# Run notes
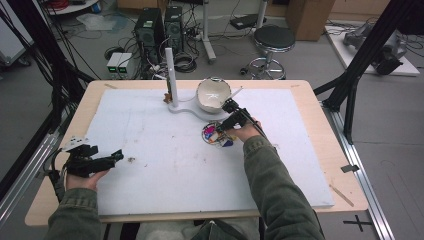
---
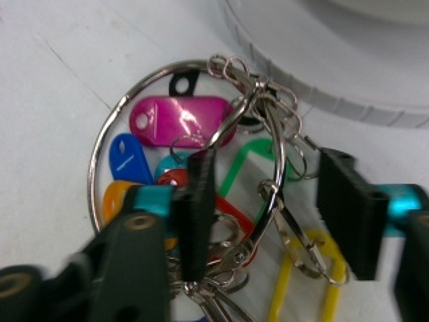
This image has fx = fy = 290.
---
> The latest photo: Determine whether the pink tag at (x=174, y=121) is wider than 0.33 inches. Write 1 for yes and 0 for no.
1
